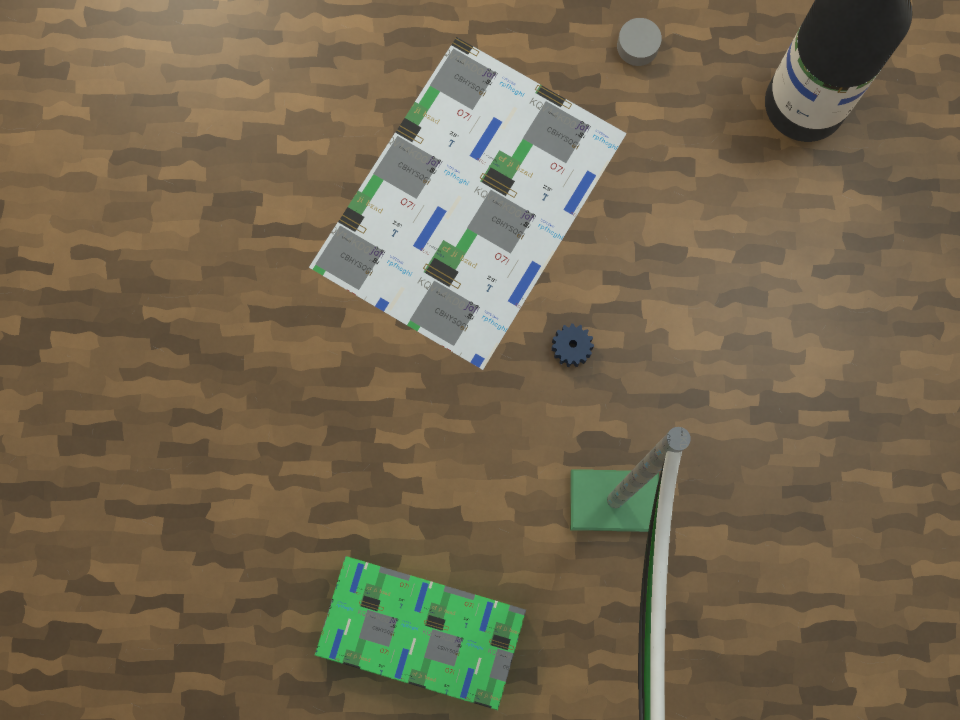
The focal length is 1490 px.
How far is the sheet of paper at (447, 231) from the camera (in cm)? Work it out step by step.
Physical span ~ 29.6 cm
Opposite edges: (395, 318), (538, 83)
Span in the image = sqrt((538 - 395)**2 + (318 - 83)**2) = 275 px
Depth = focal length * physical span / span in the image = 1490 * 29.6 / 275 = 160.4 cm
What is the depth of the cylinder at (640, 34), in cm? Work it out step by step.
Physical span ~ 5.0 cm
Opposite edges: (631, 64), (646, 19)
Span in the image = sqrt((646 - 631)**2 + (64 - 19)**2) = 47 px
Depth = focal length * physical span / span in the image = 1490 * 5.0 / 47 = 158.5 cm
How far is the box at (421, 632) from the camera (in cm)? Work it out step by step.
Physical span ~ 18.2 cm
Opposite edges: (330, 605), (511, 659)
Span in the image = sqrt((511 - 330)**2 + (659 - 605)**2) = 189 px
Depth = focal length * physical span / span in the image = 1490 * 18.2 / 189 = 143.5 cm
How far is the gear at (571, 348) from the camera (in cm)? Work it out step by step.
Physical span ~ 3.9 cm
Opposite edges: (567, 364), (577, 327)
Span in the image = sqrt((577 - 567)**2 + (364 - 327)**2) = 38 px
Depth = focal length * physical span / span in the image = 1490 * 3.9 / 38 = 152.9 cm
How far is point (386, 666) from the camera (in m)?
1.431
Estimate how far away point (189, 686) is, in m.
1.463
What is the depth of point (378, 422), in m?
1.516
